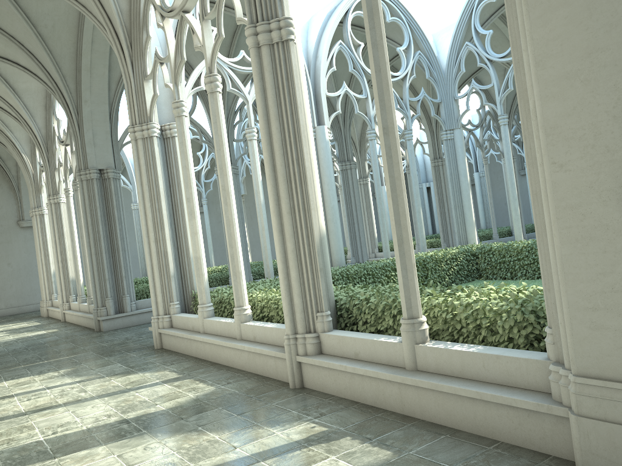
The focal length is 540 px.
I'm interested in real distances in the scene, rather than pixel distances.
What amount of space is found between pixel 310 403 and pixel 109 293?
957 cm

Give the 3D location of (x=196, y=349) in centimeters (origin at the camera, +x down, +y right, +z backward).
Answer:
(182, -179, -843)

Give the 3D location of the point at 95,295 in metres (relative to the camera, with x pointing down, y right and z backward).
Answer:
(1.58, -5.43, -13.55)

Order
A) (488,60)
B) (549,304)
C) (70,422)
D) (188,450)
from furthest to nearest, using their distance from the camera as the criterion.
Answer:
(488,60) → (70,422) → (188,450) → (549,304)

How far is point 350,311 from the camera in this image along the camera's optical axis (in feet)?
20.5

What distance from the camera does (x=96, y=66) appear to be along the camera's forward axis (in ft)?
43.5

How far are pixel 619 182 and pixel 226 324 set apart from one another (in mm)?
5865

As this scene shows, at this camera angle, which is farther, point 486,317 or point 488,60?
point 488,60

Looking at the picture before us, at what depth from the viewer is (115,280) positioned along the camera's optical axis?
13.8 meters

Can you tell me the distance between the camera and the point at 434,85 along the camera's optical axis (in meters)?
14.5

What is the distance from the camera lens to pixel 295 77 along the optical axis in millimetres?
5923

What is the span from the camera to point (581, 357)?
3230 millimetres

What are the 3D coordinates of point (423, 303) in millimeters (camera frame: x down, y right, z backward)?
(684, 1098, -5249)

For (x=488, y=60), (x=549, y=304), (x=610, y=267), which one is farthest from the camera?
(x=488, y=60)

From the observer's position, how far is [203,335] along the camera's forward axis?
27.2ft

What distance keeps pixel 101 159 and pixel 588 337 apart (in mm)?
12868

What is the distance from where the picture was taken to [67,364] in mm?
9270

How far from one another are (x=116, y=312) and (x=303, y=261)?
9.31m

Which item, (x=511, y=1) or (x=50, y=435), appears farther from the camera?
(x=50, y=435)

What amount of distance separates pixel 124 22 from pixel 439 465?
9008 millimetres

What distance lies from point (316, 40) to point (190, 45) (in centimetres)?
420

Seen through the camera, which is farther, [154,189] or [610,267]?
[154,189]

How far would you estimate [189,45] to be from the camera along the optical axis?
14.8 meters
